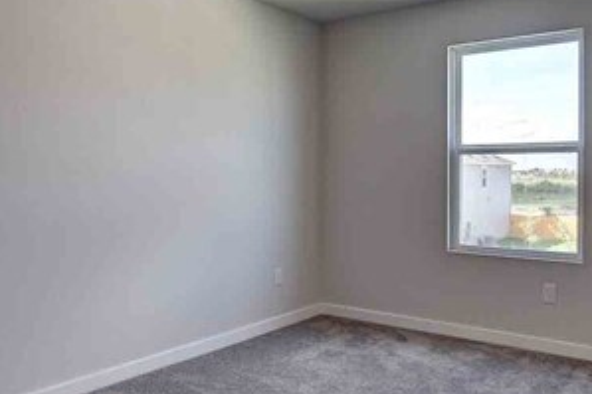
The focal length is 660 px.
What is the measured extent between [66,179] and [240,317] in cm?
170

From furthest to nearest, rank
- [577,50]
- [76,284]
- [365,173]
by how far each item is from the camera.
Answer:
[365,173]
[577,50]
[76,284]

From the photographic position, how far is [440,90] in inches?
184

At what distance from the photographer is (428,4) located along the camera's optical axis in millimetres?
4681

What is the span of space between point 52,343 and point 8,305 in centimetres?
32

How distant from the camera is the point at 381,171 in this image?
4960 millimetres

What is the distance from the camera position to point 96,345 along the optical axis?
3446 millimetres

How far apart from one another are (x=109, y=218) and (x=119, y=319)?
0.56 m

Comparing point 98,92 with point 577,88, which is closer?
point 98,92

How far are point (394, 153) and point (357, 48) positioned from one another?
0.86 m

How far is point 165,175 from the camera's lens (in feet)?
12.7

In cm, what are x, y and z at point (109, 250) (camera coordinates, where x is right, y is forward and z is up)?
(-101, 352, -29)

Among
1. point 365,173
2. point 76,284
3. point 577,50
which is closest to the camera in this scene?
point 76,284

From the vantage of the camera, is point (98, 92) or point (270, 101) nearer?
point (98, 92)

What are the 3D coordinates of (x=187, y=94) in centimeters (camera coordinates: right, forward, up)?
(-67, 398, 63)

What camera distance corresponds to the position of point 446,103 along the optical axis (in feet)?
15.3

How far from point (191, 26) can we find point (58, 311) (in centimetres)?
186

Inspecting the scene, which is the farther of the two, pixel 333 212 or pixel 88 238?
pixel 333 212

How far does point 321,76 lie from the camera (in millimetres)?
5227

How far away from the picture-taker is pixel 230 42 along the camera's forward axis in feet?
14.2

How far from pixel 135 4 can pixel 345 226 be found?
2383 millimetres

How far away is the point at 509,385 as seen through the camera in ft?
12.0

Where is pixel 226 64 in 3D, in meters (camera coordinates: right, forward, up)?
(-0.46, 4.30, 0.87)
